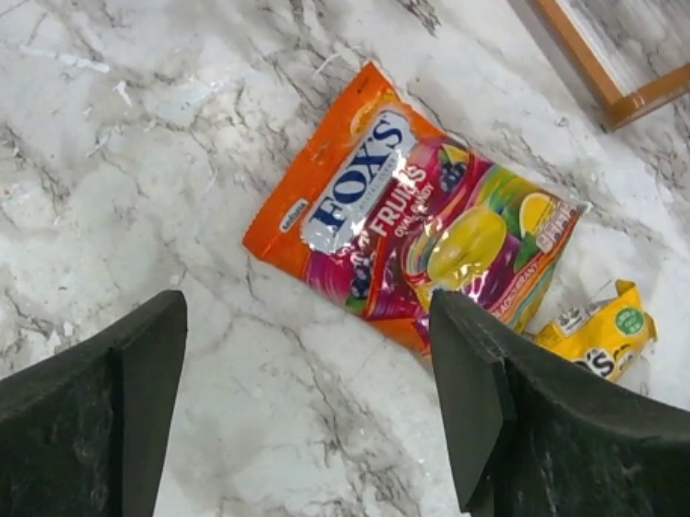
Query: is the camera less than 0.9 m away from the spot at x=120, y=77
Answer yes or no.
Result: yes
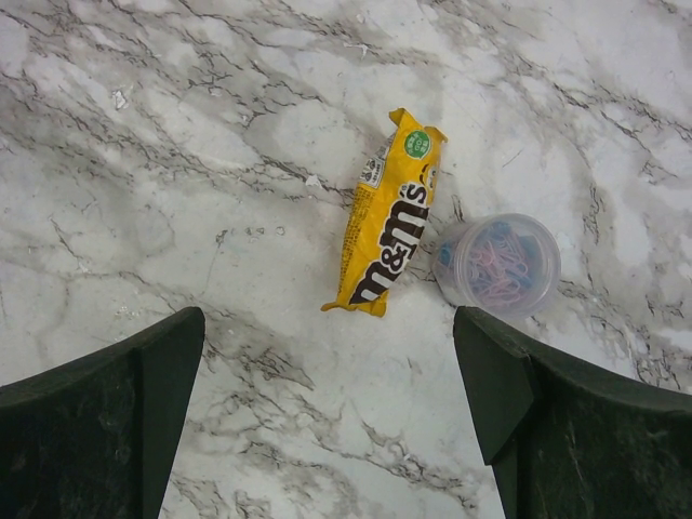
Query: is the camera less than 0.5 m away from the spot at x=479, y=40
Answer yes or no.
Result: yes
